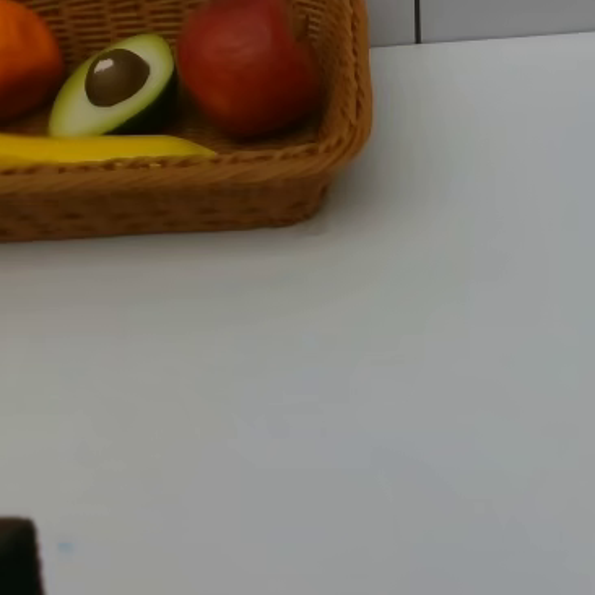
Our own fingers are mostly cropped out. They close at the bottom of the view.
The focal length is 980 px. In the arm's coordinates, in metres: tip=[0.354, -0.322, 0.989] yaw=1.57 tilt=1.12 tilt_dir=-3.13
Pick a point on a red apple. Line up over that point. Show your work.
Red apple: at (249, 73)
Going straight down, the gripper lands: below the picture
Offset right in the picture: about -0.071 m
Offset up in the picture: about 0.397 m
Picture right, in the arm's axes = (cos(yaw), sin(yaw)) = (cos(1.57), sin(1.57)) = (0.001, 1.000)
Picture up, in the arm's axes = (-sin(yaw), cos(yaw)) = (-1.000, 0.001)
Move = offset right * picture right + offset up * picture up = -0.071 * (0.001, 1.000) + 0.397 * (-1.000, 0.001) = (-0.397, -0.071) m
Goal = tip + move = (0.354, -0.322) + (-0.397, -0.071) = (-0.043, -0.393) m
Length of the move = sqrt((-0.397)^2 + (-0.071)^2) = 0.403 m
Lined up to begin with (within 0.02 m)? 0.403 >= 0.02, so no
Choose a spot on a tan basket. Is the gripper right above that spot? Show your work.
Tan basket: at (270, 182)
Going straight down, the gripper lands: below the picture
Offset right in the picture: about -0.056 m
Offset up in the picture: about 0.318 m
Picture right, in the arm's axes = (cos(yaw), sin(yaw)) = (cos(1.57), sin(1.57)) = (0.001, 1.000)
Picture up, in the arm's axes = (-sin(yaw), cos(yaw)) = (-1.000, 0.001)
Move = offset right * picture right + offset up * picture up = -0.056 * (0.001, 1.000) + 0.318 * (-1.000, 0.001) = (-0.318, -0.056) m
Goal = tip + move = (0.354, -0.322) + (-0.318, -0.056) = (0.036, -0.378) m
Length of the move = sqrt((-0.318)^2 + (-0.056)^2) = 0.323 m
Lined up (within 0.02 m)? 0.323 >= 0.02, so no
